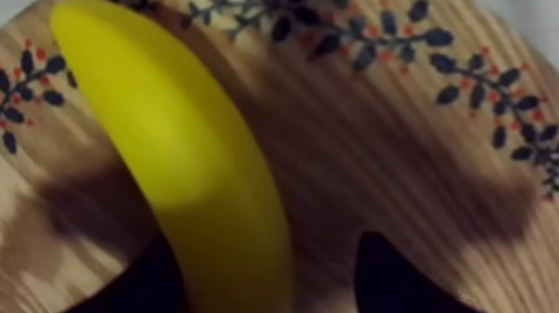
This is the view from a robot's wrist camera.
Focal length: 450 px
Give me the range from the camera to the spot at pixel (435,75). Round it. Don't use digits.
Twelve centimetres.
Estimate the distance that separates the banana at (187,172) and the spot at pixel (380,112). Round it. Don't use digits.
Six centimetres.
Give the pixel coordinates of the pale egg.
No pale egg visible.
